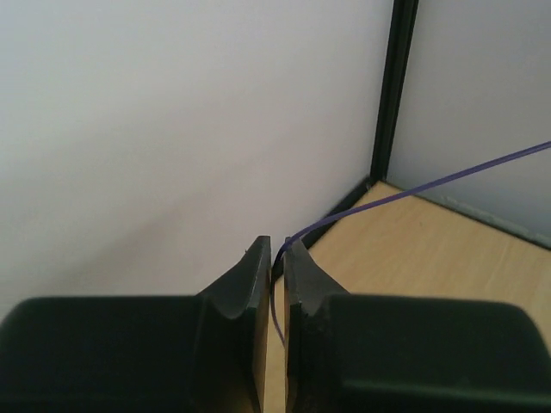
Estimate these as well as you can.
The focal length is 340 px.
From where this photo was taken, how far away is the spot at [396, 380]? 3.0 cm.
As seen in the photo, which lies farther from the camera: the spot at [429, 108] or the spot at [199, 264]? The spot at [429, 108].
Compare the spot at [118, 123] with the spot at [535, 256]: which one is closer to the camera? The spot at [118, 123].
Distance of the spot at [383, 84] from the lens? 61.5 cm.
What depth does the camera see the spot at [294, 16] at? 37.3 cm.
How far does the spot at [294, 16] sit from the spot at [383, 84]? 30.1 cm.
